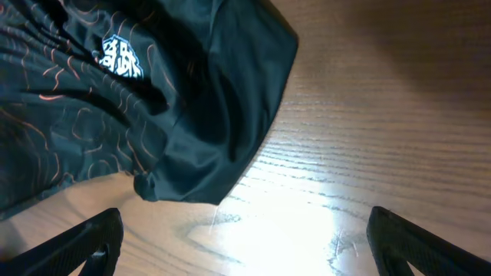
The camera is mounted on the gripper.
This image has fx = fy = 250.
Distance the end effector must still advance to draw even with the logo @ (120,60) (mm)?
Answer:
approximately 144 mm
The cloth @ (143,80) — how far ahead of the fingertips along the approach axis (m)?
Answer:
approximately 0.134 m
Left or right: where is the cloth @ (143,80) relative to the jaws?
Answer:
left
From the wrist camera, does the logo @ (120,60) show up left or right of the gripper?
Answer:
left
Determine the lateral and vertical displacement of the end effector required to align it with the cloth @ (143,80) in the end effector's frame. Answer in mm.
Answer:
83 mm to the left; 28 mm up
